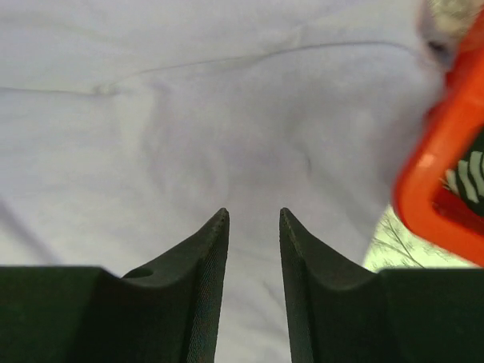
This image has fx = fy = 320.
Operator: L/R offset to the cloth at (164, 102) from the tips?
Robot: Roughly 6.2 cm left.
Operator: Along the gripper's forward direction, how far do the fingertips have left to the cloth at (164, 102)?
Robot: Looks like 9.5 cm.
